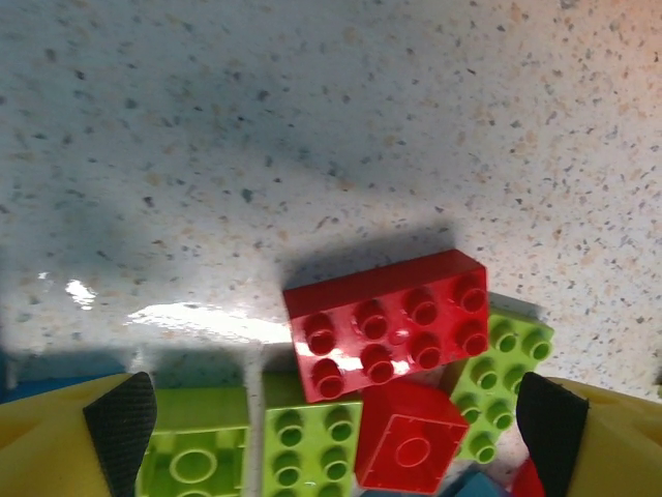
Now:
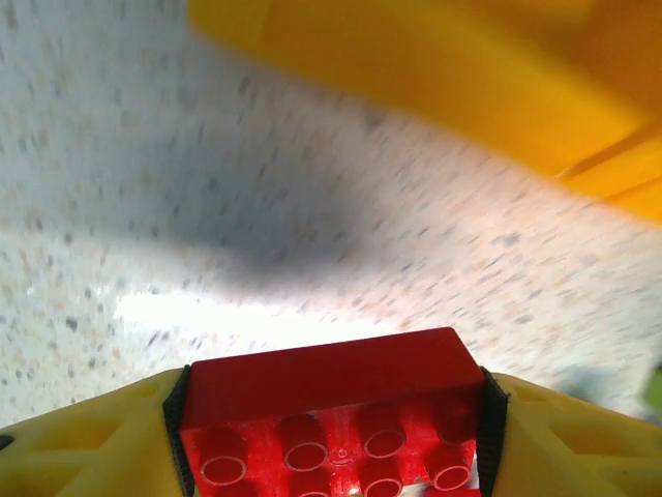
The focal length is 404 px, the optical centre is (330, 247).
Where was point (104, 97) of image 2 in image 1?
out of view
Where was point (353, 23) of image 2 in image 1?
out of view
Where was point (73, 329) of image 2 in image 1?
[247, 202]
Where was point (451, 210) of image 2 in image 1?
[618, 110]
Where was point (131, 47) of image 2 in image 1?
out of view
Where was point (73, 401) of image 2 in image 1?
[232, 287]
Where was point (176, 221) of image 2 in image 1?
[369, 88]
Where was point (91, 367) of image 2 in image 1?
[256, 248]
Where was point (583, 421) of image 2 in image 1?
on the gripper
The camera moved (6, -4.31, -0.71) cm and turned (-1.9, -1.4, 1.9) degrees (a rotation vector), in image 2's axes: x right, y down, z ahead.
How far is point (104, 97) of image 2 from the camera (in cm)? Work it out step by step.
Match in image 1: out of view, so can't triangulate
Depth by eye: about 10.8 cm
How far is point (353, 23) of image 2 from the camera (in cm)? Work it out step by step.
Match in image 1: out of view, so can't triangulate
Depth by eye: about 7.8 cm
